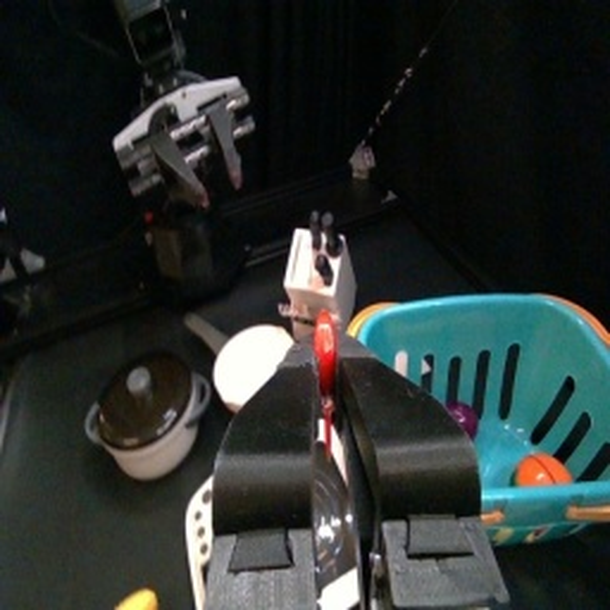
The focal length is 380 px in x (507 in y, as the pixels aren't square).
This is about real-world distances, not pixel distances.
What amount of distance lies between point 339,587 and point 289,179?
2.199 feet

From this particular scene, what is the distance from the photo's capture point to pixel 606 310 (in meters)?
0.440

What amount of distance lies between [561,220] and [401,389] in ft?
1.605

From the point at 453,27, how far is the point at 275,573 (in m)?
0.645

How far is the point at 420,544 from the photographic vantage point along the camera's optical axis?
7.0 cm

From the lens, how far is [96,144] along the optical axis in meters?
0.710

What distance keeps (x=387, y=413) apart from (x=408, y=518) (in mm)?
20

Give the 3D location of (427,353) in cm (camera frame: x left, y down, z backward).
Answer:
(-13.9, 4.0, -42.1)

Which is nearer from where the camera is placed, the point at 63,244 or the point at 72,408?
the point at 72,408

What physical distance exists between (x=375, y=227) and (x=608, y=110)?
15.08 inches

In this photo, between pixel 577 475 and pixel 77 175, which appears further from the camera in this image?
pixel 77 175

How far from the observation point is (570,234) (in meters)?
0.462

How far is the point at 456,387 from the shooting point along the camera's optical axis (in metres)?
0.450

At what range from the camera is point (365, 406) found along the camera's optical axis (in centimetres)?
9.1

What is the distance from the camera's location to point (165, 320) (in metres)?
0.628

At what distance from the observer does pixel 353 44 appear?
763mm

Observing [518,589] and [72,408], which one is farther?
[72,408]

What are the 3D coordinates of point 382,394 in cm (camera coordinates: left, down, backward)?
(-2.0, 1.7, -9.5)

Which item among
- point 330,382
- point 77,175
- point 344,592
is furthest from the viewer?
point 77,175

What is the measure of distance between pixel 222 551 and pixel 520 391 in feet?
1.493

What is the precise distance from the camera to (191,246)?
59.6 centimetres

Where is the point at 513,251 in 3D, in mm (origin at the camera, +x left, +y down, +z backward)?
(-308, -60, -547)

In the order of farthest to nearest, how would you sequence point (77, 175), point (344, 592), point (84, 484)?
1. point (77, 175)
2. point (84, 484)
3. point (344, 592)
